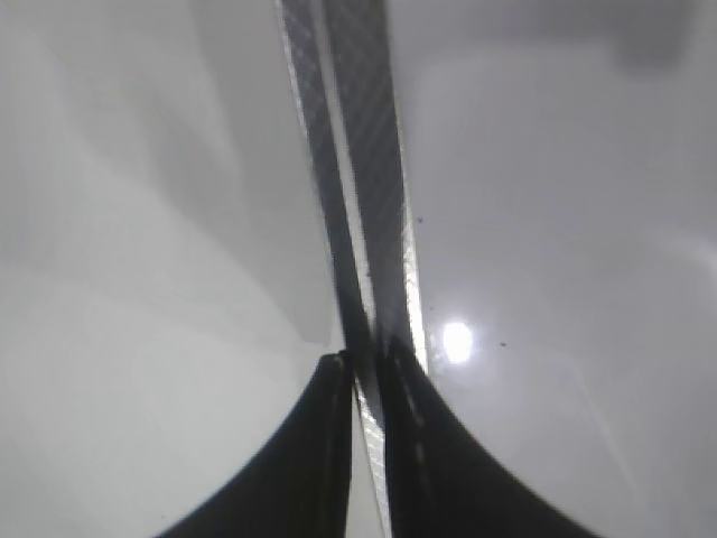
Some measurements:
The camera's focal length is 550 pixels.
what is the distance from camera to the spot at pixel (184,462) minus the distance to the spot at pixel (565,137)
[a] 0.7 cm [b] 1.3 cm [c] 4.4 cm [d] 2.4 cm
c
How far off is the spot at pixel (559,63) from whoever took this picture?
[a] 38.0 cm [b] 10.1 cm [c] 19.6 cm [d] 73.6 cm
b
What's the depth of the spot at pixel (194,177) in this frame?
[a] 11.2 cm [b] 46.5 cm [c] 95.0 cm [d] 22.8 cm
a
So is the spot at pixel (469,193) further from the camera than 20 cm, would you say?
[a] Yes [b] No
b
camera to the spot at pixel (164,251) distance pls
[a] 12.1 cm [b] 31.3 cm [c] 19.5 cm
a
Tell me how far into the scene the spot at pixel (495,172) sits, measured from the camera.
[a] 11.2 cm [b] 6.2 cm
a
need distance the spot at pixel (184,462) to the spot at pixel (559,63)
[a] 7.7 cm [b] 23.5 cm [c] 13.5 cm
c
